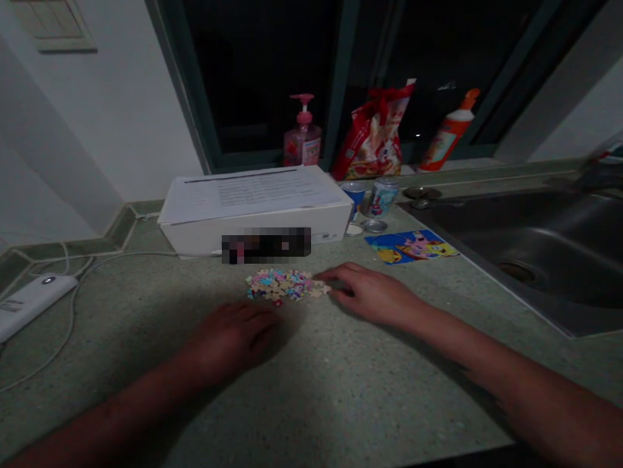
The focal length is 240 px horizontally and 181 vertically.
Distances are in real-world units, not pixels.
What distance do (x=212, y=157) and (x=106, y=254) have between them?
1.369ft

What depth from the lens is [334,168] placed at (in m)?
0.730

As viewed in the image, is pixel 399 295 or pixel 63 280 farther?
pixel 63 280

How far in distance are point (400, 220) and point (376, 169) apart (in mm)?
182

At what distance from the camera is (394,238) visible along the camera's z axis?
547mm

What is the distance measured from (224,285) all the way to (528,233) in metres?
0.898

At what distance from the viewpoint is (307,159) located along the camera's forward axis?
614 millimetres

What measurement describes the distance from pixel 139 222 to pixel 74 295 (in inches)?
10.47

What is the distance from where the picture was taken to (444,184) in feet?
2.448

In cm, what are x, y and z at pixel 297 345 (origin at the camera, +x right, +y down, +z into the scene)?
(-2.0, 20.4, 32.2)

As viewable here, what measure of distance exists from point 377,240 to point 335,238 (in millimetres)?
94

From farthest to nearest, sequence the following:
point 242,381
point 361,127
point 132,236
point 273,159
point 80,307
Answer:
point 273,159
point 361,127
point 132,236
point 80,307
point 242,381

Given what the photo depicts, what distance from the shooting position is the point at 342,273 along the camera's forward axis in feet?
1.174

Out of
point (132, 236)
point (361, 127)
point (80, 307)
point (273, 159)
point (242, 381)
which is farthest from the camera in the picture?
point (273, 159)

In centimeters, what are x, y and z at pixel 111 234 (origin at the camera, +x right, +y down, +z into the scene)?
(-43.2, 0.0, 45.4)

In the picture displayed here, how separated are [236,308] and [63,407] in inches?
9.62

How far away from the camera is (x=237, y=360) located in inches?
10.21

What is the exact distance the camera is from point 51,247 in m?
0.451

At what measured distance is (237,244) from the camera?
16.90 inches

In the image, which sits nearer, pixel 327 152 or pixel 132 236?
pixel 132 236

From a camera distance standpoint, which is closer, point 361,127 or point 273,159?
point 361,127

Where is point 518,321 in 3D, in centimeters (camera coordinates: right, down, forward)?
(29.6, 17.0, 39.5)

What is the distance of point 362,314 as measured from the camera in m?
0.324
